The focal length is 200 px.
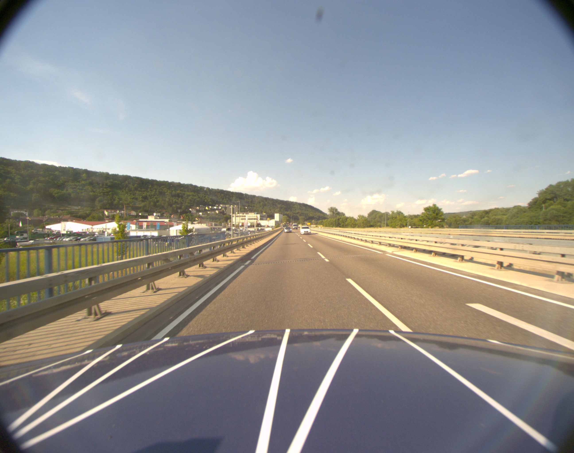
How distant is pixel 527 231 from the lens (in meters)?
15.4

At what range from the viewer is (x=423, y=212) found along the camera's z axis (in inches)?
1870

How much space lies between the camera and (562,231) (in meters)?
13.5

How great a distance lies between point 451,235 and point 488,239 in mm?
2811

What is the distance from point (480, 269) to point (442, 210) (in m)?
47.7

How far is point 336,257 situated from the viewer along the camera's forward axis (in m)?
11.8

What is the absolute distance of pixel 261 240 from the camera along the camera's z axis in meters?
23.2

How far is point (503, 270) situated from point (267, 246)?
13926 mm

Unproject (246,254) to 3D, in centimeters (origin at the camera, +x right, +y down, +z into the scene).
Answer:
(-246, 153, 1193)

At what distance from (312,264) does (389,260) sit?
13.2 ft

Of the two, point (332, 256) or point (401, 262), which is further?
point (332, 256)

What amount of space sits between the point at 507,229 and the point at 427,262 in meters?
14.6

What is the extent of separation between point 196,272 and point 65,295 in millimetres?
4329

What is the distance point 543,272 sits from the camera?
15.5 ft

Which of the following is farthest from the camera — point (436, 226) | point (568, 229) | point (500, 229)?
point (436, 226)

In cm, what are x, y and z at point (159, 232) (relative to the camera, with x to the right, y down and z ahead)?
(-4881, 139, 7668)

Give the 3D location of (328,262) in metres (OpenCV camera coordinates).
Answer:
(2.05, 1.72, 10.34)

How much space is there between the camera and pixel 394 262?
9587mm

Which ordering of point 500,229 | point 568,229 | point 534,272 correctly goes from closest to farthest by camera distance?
point 534,272 < point 568,229 < point 500,229

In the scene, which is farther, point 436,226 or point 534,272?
point 436,226

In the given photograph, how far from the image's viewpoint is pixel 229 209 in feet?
51.7

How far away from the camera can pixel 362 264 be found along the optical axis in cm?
946

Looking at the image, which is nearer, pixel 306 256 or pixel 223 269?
pixel 223 269
